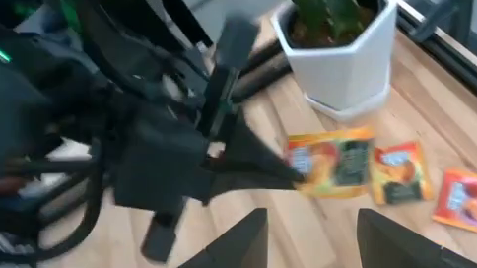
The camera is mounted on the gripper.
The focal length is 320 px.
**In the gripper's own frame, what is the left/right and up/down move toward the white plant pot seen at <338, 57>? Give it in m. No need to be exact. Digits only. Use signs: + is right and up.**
(0.05, 0.05)

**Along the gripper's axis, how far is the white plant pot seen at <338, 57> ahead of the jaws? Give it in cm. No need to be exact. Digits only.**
26

